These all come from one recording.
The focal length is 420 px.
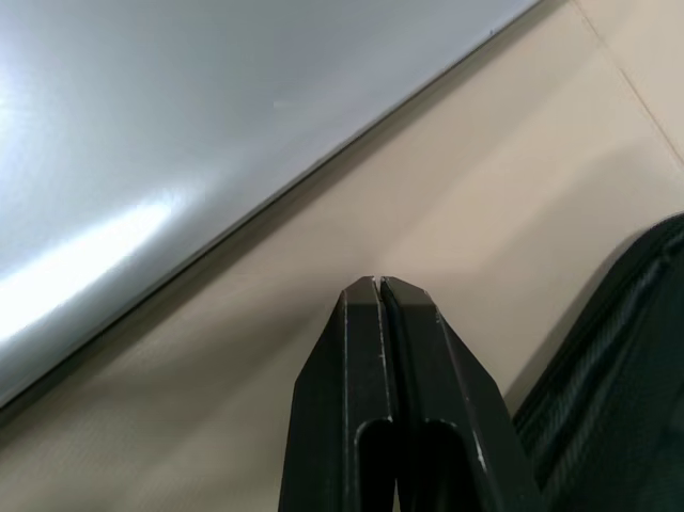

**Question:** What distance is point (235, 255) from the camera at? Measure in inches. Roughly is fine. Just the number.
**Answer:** 4

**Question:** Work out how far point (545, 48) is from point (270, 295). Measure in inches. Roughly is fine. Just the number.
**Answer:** 5

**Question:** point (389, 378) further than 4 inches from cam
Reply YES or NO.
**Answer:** NO

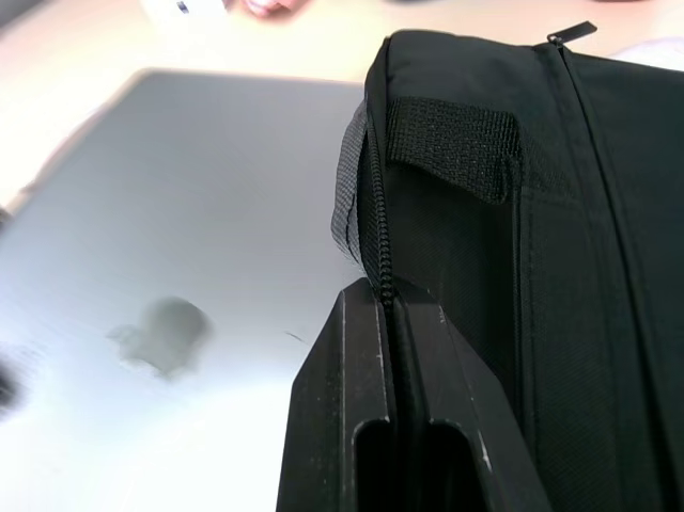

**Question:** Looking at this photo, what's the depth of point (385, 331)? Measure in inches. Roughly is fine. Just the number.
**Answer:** 3

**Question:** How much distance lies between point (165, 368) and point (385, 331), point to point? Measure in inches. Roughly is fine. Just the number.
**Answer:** 6

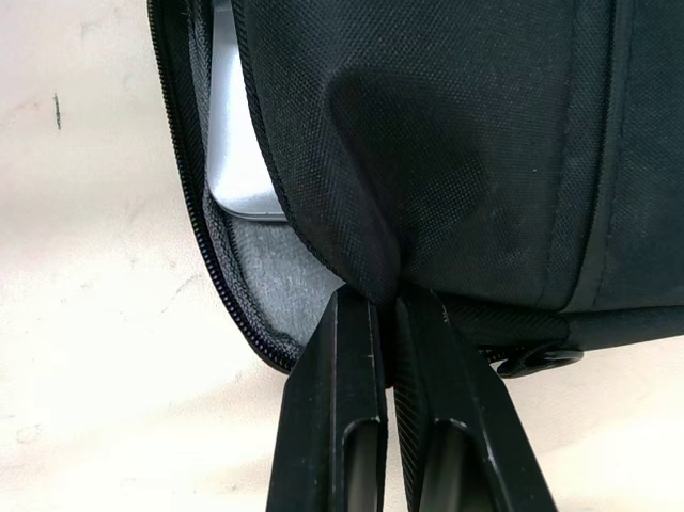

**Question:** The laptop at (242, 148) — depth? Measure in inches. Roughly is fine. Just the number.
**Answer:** 4

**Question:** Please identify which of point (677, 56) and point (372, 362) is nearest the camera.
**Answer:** point (372, 362)

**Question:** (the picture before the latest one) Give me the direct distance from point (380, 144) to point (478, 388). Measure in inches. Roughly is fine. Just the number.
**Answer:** 3

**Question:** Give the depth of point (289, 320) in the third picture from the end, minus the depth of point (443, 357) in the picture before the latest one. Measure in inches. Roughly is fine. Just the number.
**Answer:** 1

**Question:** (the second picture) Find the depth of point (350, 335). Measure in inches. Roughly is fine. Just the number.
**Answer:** 3

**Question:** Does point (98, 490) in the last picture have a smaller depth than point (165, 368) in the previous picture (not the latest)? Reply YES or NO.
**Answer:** YES

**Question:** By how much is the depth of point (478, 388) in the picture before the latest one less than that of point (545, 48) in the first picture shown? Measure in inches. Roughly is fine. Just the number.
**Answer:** 3

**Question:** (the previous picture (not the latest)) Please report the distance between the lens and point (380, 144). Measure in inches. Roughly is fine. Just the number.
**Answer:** 4

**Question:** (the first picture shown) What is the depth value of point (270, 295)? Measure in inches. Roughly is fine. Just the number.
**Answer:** 4

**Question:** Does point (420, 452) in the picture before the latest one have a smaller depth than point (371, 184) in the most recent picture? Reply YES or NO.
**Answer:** YES

